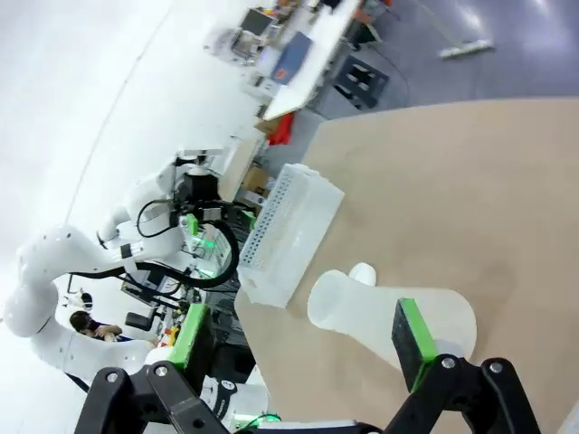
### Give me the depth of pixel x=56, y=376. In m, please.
2.38 m

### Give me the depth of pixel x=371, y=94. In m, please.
2.43 m

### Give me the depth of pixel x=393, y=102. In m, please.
2.28 m

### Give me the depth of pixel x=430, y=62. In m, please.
2.06 m

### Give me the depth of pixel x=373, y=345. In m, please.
0.26 m

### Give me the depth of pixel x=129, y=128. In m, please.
3.68 m

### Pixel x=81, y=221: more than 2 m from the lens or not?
Yes

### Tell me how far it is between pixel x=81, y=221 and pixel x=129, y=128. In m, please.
1.36 m

